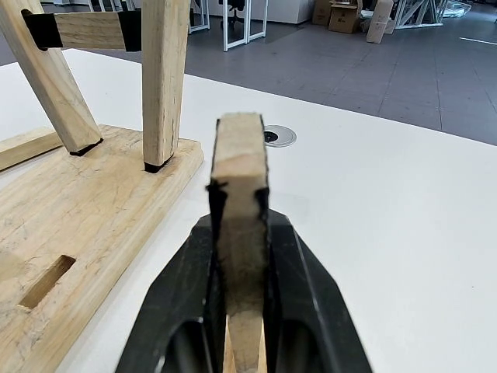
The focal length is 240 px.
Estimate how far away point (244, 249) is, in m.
0.061
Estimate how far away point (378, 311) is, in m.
0.155
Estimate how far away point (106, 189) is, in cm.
19.8
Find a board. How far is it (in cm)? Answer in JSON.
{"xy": [78, 215], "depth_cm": 17.8}
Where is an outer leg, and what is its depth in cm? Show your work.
Location: (45, 69)
Endpoints: (29, 81), (66, 64)
Apparent size = √((66 - 29)² + (81 - 64)²) = 41 px
Physical size ≈ 3.5 cm
Depth = focal length × physical size / apparent size = 240 × 3.5 / 41 = 20.5 cm
